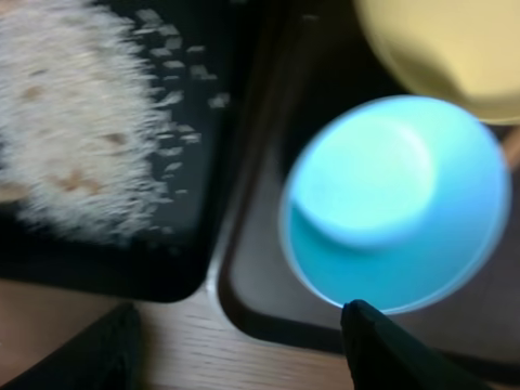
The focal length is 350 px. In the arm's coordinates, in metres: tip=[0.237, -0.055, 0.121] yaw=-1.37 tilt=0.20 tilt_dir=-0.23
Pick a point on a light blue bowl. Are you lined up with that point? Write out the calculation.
Light blue bowl: pixel (395, 198)
Where the gripper would land: (220, 193)
Offset right in the picture: about 0.113 m
Offset up in the picture: about -0.005 m
Picture right, in the arm's axes = (cos(yaw), sin(yaw)) = (cos(-1.37), sin(-1.37)) = (0.199, -0.980)
Picture up, in the arm's axes = (-sin(yaw), cos(yaw)) = (0.980, 0.199)
Move = offset right * picture right + offset up * picture up = 0.113 * (0.199, -0.980) + (-0.005) * (0.980, 0.199) = (0.018, -0.112) m
Goal = tip + move = (0.237, -0.055) + (0.018, -0.112) = (0.255, -0.167) m
Length of the move = sqrt(0.018^2 + (-0.112)^2) = 0.113 m
Lined up (within 0.02 m)? 0.113 >= 0.02, so no
